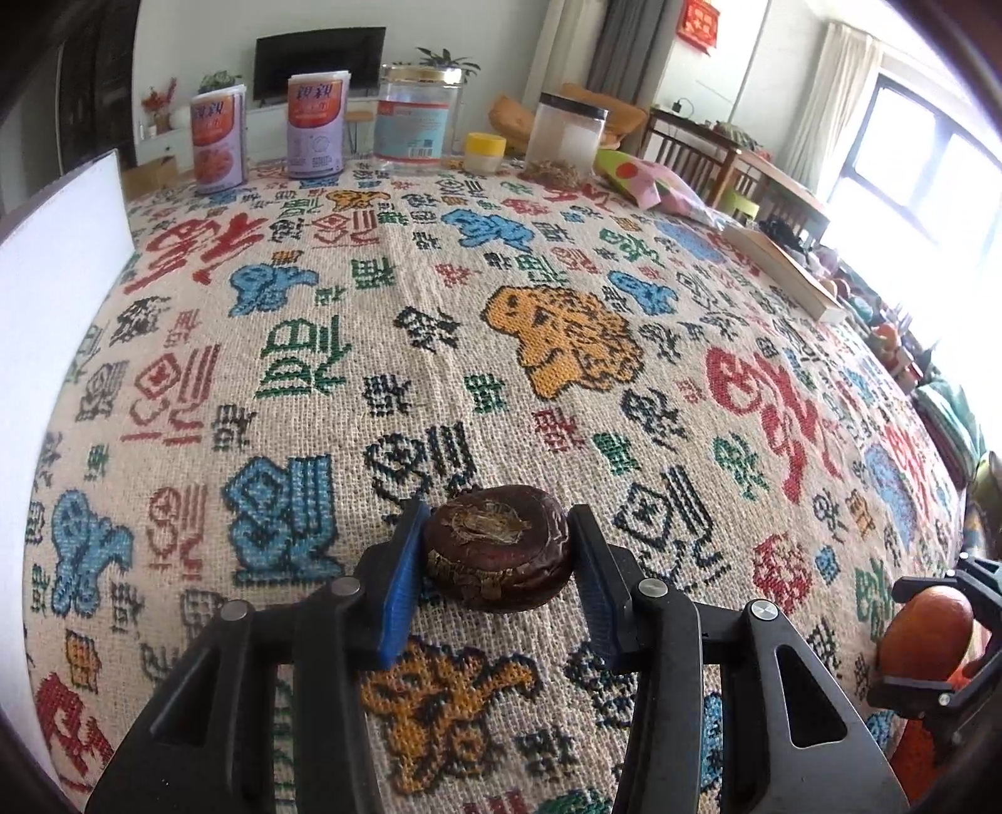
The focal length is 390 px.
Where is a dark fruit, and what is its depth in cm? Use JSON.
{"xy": [499, 545], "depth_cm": 9.7}
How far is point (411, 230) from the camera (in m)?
0.255
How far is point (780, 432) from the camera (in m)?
0.201
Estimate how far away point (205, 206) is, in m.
0.259
